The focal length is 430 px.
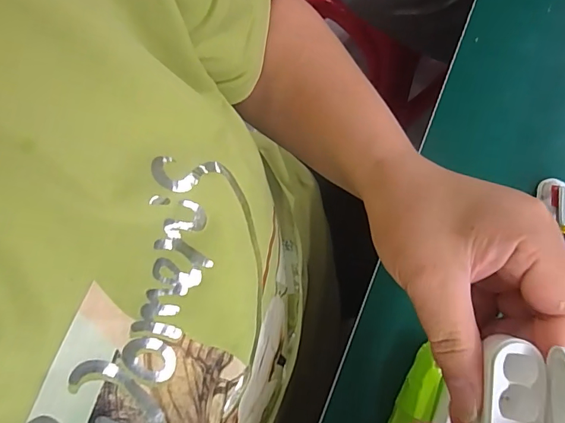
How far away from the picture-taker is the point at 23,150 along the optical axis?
0.160 meters

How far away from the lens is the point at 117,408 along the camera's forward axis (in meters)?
0.204

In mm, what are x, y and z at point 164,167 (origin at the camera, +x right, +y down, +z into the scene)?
(-51, -21, 198)

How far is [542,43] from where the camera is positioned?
1.122 feet

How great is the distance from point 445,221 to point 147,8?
16.0 cm

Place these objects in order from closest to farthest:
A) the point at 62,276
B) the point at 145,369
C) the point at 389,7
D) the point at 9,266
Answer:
the point at 9,266 → the point at 62,276 → the point at 145,369 → the point at 389,7

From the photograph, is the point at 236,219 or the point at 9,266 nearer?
the point at 9,266

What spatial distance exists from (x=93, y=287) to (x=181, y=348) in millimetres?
50

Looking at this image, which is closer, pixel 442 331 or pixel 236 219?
pixel 442 331

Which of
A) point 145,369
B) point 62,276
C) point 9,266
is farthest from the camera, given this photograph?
point 145,369

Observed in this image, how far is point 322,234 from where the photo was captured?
0.476 m

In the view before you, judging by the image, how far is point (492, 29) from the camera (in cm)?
34.8

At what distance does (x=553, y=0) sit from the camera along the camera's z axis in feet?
1.140

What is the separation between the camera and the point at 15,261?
0.167m

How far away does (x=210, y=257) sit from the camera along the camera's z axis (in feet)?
0.700

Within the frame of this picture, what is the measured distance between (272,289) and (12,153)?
14.5cm

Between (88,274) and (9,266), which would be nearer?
(9,266)

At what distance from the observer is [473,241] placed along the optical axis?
0.619ft

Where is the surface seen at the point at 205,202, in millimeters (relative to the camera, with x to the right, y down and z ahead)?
(-34, -6, 206)

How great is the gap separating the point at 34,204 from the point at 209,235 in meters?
0.072

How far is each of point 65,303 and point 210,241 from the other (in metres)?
0.062

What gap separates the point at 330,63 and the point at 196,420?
210 mm

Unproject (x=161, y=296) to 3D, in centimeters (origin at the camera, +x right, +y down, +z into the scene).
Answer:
(-5.4, 3.7, 21.1)
